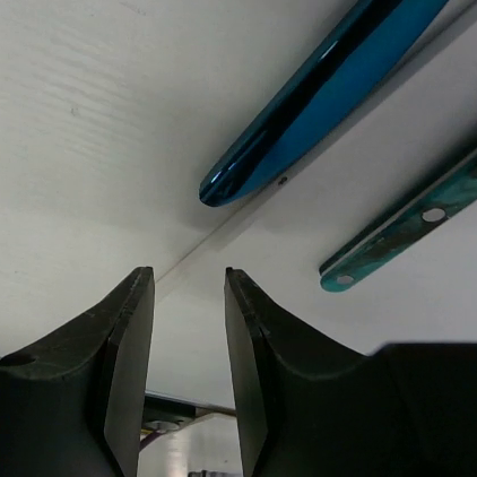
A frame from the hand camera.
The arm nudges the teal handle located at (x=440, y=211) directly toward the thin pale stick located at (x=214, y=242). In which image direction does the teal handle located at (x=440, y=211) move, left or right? Left
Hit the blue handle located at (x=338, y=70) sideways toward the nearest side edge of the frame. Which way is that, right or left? Right
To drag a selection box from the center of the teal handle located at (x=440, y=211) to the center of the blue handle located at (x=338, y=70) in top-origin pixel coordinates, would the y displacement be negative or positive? Negative
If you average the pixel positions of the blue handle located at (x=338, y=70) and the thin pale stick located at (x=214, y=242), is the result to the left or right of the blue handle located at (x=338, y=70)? Left
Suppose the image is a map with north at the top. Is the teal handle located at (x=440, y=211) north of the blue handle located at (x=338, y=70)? No
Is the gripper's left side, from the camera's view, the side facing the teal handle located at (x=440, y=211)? No
